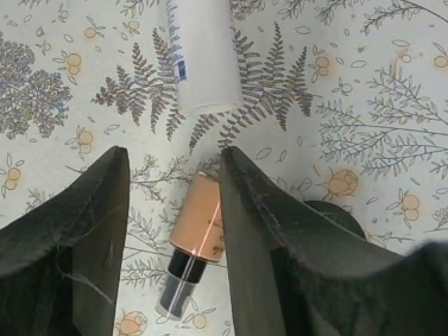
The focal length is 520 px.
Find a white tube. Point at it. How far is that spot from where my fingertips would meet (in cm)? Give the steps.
Where the fingertips would meet: pixel (173, 158), depth: about 14.9 cm
White tube: pixel (207, 76), depth: about 32.9 cm
Forward = object depth - fingertip depth = 32.9 - 14.9 = 18.0 cm
Right of the fingertips: about 2.1 cm
Down from the fingertips: about -3.0 cm
Distance = sqrt(forward^2 + right^2 + down^2) = sqrt(18.0^2 + 2.1^2 + (-3.0)^2) = 18.4 cm
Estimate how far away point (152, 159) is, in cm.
36.8
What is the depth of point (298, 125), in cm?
35.6
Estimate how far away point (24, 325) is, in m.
0.05
